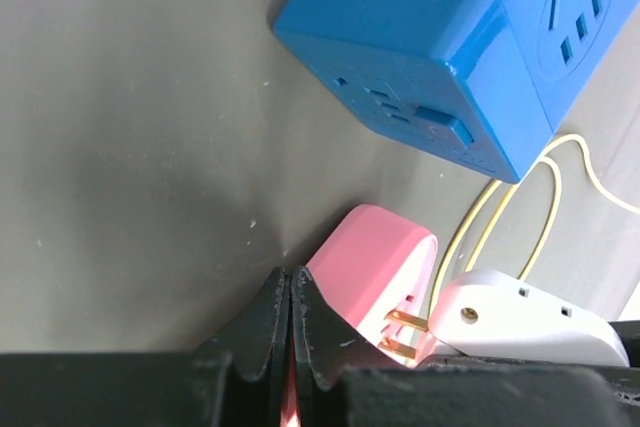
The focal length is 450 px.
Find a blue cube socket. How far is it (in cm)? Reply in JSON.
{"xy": [461, 49], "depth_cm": 8.2}
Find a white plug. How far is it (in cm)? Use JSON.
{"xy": [490, 313], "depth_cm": 14.7}
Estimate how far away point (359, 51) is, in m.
0.099
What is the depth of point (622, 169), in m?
0.356
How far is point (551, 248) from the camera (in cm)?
33.4
